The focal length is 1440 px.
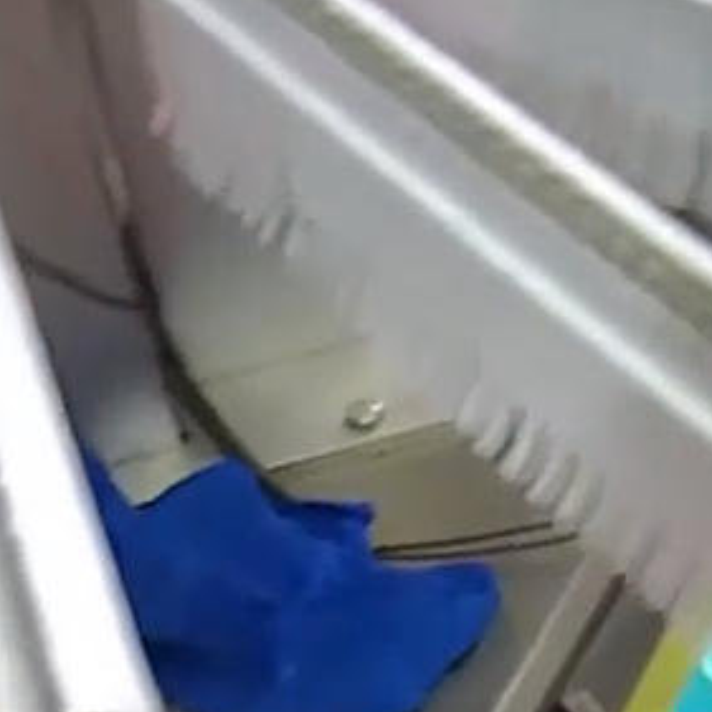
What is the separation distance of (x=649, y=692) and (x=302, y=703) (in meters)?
0.136

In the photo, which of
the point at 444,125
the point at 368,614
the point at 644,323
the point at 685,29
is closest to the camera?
the point at 644,323

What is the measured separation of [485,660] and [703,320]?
1.113ft

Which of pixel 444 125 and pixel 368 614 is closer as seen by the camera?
pixel 444 125

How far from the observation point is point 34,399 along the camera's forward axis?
21.5 cm

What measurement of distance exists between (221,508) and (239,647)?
0.056 metres

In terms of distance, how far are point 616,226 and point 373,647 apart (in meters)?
0.328

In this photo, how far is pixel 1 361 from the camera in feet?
0.709

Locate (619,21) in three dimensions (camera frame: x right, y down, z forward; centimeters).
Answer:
(6.0, -7.6, 33.2)

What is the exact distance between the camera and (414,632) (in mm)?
531

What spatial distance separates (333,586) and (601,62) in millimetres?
257

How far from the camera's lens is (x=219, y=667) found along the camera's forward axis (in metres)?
0.517

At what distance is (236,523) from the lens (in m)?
0.543

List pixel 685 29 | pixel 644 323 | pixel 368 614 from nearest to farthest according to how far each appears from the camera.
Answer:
1. pixel 644 323
2. pixel 685 29
3. pixel 368 614

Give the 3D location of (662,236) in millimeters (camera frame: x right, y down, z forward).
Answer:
(47, -18, 222)

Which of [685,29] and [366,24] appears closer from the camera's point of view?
[366,24]

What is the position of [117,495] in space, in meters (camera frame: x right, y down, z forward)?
(-0.092, 0.055, 0.570)

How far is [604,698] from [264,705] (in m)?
0.137

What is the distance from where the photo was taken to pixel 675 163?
337mm

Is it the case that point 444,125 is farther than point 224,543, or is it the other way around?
point 224,543

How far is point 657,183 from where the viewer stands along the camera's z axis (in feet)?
1.123

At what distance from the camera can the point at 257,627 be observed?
1.715 feet

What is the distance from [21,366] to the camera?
0.220 meters
